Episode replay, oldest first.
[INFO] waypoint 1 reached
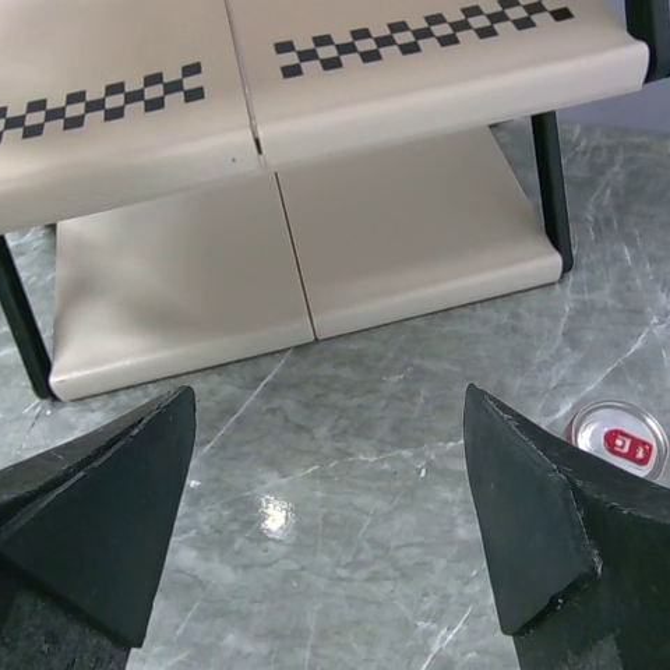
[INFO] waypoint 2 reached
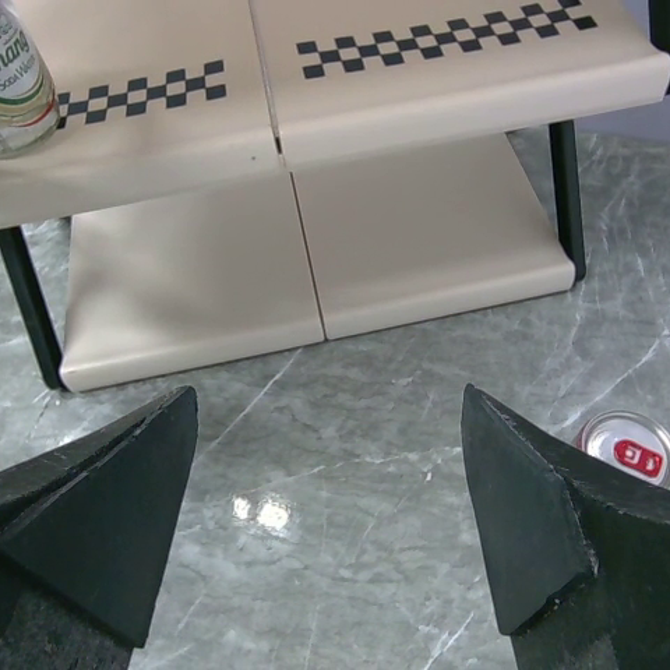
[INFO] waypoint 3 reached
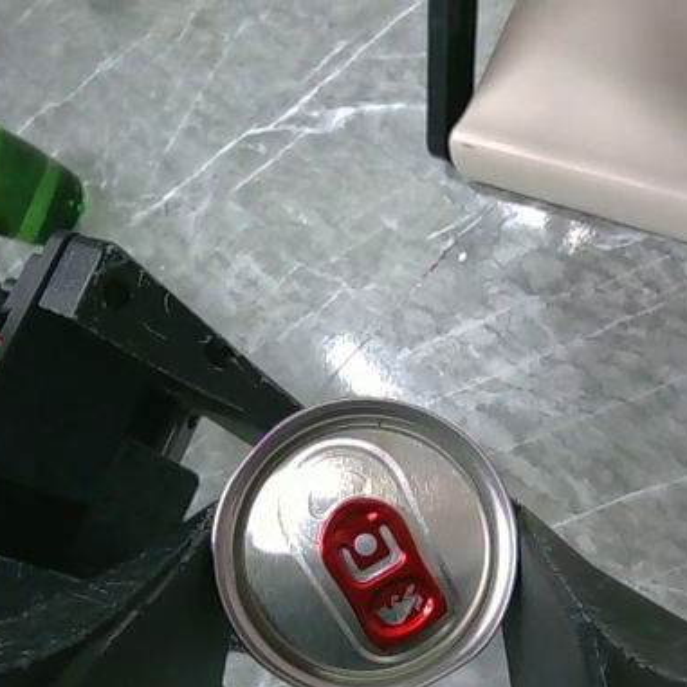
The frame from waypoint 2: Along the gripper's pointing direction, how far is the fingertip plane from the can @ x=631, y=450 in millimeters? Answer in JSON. {"estimate_mm": 88}
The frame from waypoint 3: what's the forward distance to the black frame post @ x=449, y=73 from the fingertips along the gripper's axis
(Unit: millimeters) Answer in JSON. {"estimate_mm": 251}
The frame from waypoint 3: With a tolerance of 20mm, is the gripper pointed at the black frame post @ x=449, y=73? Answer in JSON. {"estimate": false}
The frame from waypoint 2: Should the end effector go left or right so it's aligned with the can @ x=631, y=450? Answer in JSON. {"estimate": "right"}
